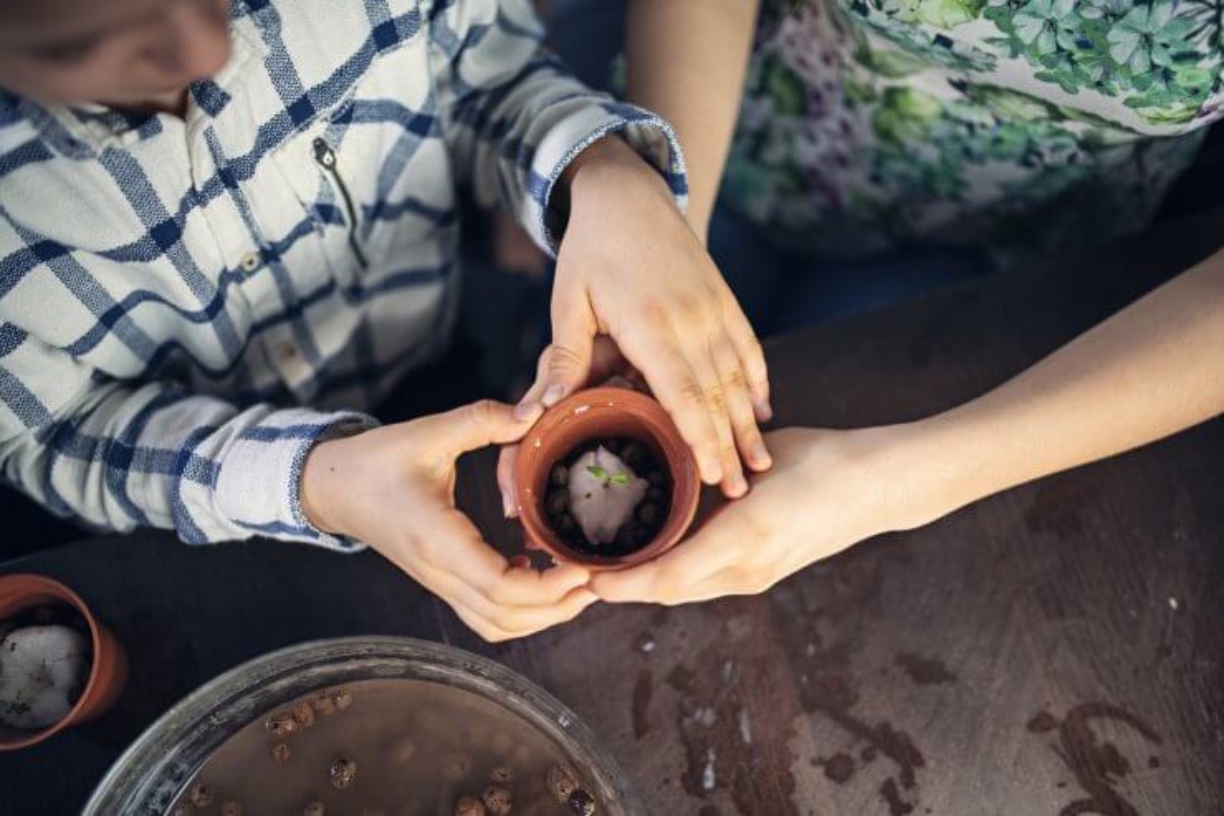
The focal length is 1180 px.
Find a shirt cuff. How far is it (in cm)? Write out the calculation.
Location: (280, 474)
Endpoints: (252, 532), (313, 411)
Span in pixels = √((313 − 252)² + (532 − 411)²) = 136 px
Real span ≈ 5.8 cm
Distance from the camera = focal length × real span ÷ span in pixels = 1180 × 5.8 ÷ 136 = 50.3 cm
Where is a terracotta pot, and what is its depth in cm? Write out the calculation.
Location: (604, 426)
Endpoints: (515, 470), (695, 462)
Span in pixels = √((695 − 515)² + (470 − 462)²) = 180 px
Real span ≈ 7.6 cm
Distance from the camera = focal length × real span ÷ span in pixels = 1180 × 7.6 ÷ 180 = 49.8 cm
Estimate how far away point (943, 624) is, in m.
0.534
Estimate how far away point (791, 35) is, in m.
0.654
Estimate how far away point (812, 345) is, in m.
0.572
